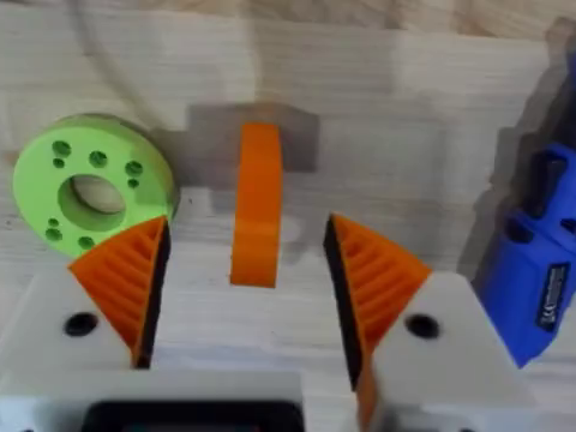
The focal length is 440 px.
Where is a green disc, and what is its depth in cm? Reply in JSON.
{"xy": [87, 145], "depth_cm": 22.7}
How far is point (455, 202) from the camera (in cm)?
26.1
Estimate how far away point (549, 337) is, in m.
0.258
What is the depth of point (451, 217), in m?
0.267
